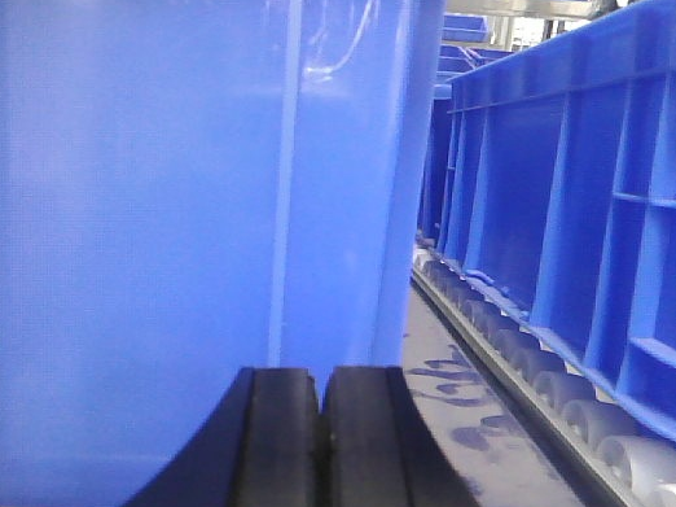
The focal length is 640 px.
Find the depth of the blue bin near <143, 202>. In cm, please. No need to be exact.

around 17 centimeters

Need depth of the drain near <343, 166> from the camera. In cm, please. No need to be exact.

No drain in view, so I can't say.

